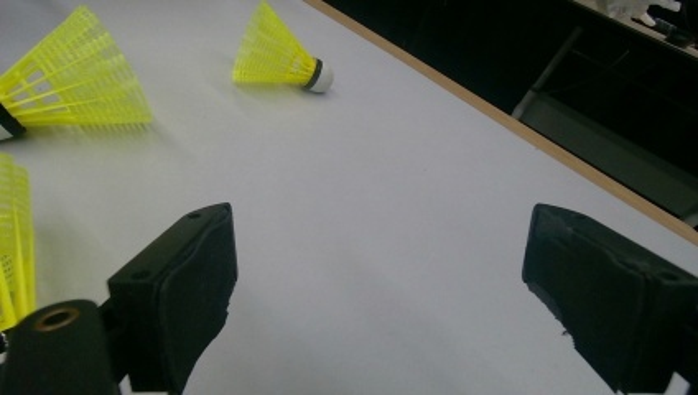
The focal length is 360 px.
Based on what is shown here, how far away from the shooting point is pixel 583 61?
140.2 cm

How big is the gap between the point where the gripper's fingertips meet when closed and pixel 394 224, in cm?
12.0

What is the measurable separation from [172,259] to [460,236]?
8.10 inches

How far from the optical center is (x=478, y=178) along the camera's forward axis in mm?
301

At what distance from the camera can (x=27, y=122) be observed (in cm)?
18.7

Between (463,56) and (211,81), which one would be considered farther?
(463,56)

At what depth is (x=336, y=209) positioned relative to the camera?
0.730 feet

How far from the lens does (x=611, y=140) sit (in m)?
1.46

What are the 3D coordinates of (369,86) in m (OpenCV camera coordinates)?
(0.022, -0.113, 0.365)

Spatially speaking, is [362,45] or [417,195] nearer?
[417,195]

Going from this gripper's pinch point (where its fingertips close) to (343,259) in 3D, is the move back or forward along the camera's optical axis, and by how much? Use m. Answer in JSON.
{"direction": "forward", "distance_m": 0.085}

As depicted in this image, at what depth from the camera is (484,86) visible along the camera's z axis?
5.240 feet

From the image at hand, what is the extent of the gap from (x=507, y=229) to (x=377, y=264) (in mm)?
119

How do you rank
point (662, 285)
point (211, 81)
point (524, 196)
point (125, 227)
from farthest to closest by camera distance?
point (524, 196) > point (211, 81) > point (125, 227) > point (662, 285)

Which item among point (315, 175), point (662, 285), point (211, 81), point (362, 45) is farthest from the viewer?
point (362, 45)

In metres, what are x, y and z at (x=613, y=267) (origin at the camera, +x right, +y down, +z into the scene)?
(0.052, 0.014, 0.069)

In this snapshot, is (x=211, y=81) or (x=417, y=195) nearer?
(x=417, y=195)

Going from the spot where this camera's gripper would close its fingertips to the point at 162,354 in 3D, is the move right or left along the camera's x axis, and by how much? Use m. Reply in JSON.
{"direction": "left", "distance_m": 0.041}

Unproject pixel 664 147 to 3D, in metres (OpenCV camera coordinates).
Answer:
(1.259, -0.199, 1.415)

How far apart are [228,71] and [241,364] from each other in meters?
0.24

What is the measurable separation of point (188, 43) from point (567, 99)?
5.322 ft

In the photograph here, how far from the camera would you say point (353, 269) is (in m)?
0.20

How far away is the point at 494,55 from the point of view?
4.912ft

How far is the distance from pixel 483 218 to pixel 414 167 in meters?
0.07

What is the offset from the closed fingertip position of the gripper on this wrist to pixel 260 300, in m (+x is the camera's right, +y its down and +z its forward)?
(-0.049, 0.041, 0.053)

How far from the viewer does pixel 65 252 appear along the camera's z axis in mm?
153

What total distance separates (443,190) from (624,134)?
1.63 metres
